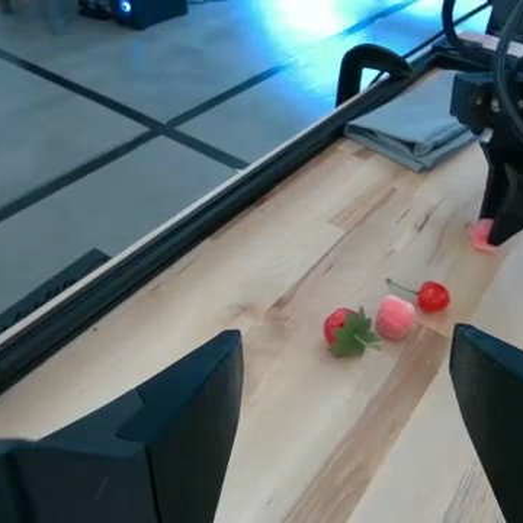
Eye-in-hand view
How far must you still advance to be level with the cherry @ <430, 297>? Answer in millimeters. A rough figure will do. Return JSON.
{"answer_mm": 237}
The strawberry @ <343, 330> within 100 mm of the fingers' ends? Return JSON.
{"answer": false}
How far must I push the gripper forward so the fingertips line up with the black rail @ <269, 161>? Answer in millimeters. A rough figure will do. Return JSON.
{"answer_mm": 397}
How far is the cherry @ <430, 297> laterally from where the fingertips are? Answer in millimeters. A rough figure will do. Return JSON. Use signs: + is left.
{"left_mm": -89}
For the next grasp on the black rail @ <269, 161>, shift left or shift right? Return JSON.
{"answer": "left"}
